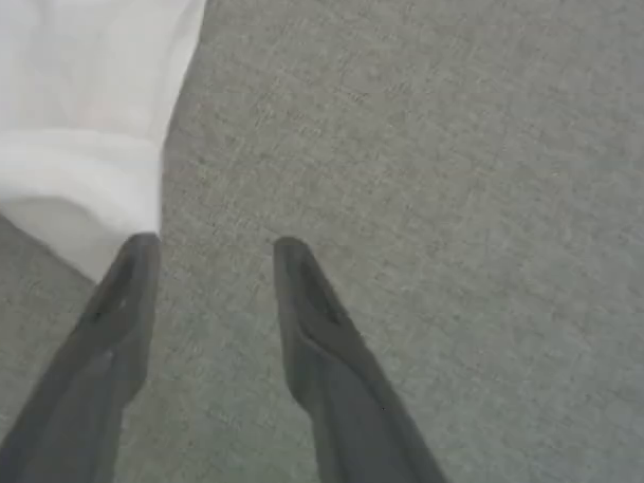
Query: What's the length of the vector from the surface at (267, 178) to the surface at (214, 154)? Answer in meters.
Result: 0.014
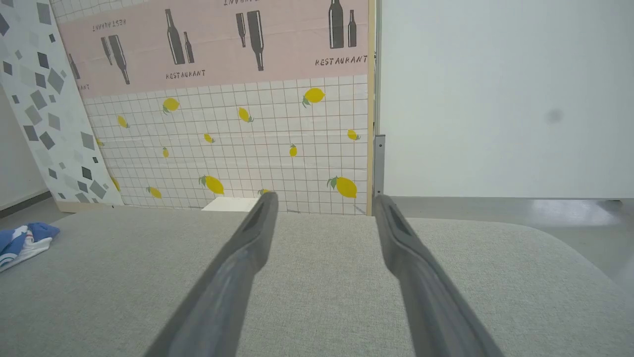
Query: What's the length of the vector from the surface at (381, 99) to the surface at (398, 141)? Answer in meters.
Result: 0.192
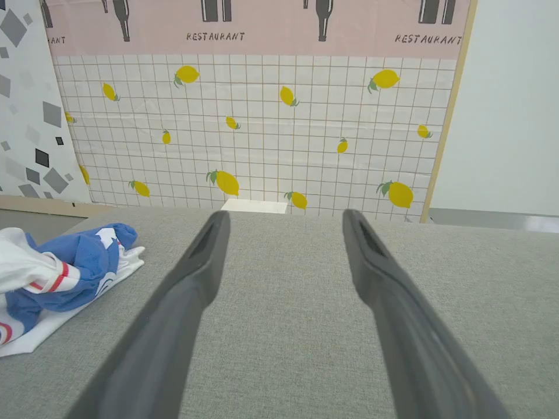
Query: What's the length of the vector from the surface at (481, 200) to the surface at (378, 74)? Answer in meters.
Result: 0.691
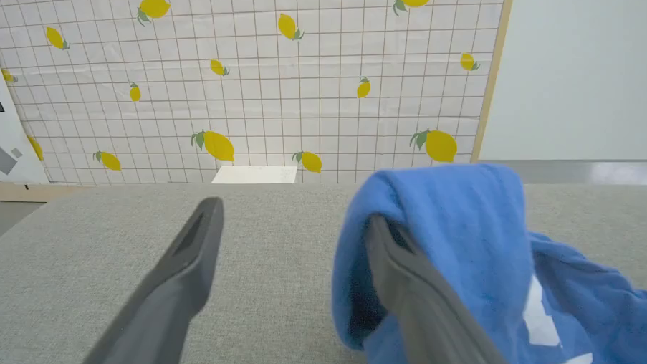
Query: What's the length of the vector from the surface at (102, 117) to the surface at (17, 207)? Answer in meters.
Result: 0.503
